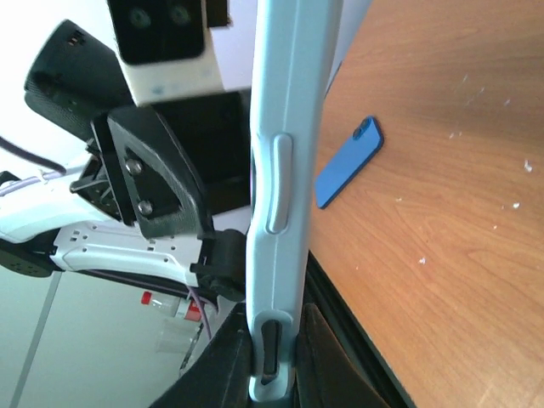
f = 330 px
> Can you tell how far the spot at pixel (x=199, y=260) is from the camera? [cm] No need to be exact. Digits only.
44
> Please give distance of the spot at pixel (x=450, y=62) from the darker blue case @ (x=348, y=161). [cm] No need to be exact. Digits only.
17
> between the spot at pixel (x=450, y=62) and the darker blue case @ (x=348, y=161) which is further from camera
darker blue case @ (x=348, y=161)
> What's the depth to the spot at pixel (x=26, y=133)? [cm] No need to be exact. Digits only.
64
